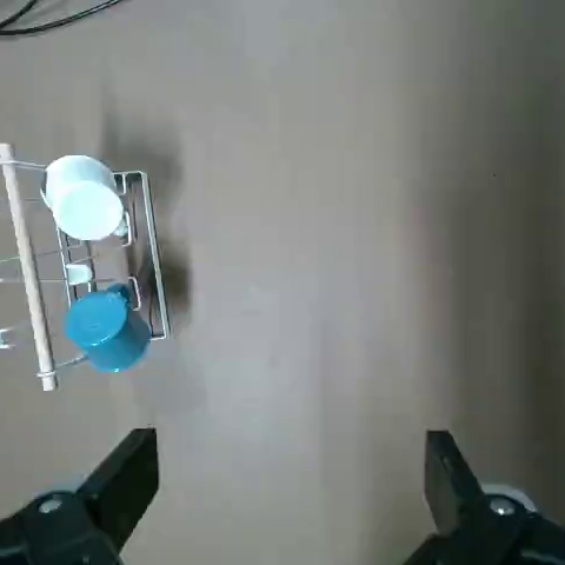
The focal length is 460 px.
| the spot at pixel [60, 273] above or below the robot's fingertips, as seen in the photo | above |
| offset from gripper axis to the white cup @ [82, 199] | left 23 cm, up 10 cm |
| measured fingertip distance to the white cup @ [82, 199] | 40 cm |
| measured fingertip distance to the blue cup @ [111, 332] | 38 cm |
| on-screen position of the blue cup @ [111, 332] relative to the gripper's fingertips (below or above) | above |
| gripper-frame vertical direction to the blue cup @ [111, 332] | down |
